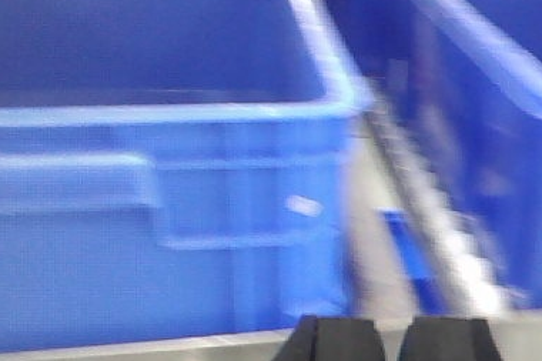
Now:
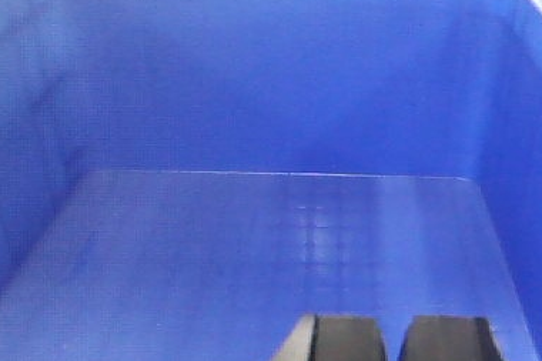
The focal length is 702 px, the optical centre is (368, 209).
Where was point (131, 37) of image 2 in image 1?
out of view
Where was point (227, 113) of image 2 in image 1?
[83, 46]
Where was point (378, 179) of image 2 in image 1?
[200, 93]
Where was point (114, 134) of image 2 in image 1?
out of view
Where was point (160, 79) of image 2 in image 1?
[31, 21]
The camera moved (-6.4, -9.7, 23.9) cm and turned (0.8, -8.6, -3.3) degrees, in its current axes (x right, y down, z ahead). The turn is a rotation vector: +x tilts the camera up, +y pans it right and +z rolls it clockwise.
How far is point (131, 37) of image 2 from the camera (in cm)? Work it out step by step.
Match in image 1: out of view, so can't triangulate
Estimated depth ≈ 47.5 cm
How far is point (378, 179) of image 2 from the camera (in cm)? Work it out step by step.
Match in image 1: (200, 93)
Lens distortion: small
Without the rotation = (200, 93) rotated by (-0.8, 8.6, 3.3) degrees = (315, 99)
Parallax in y = 99 − 179 = -80 px
Pixels from centre = 99 − 209 = -110 px
Depth = (focal length × move down − pixels from centre × move ahead) ÷ parallax = (702 × (-9.7) − (-110) × 23.9) ÷ (-80) = (-6809.4 − (-2629)) ÷ (-80) = -4180.4 ÷ (-80) = 52.3 cm
